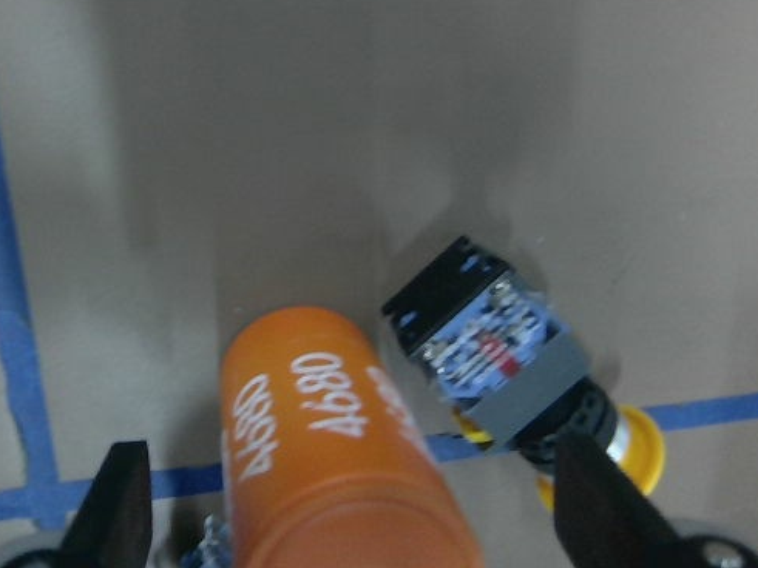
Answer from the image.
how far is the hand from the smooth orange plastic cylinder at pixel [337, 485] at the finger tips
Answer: I'd put it at 1.4 inches.
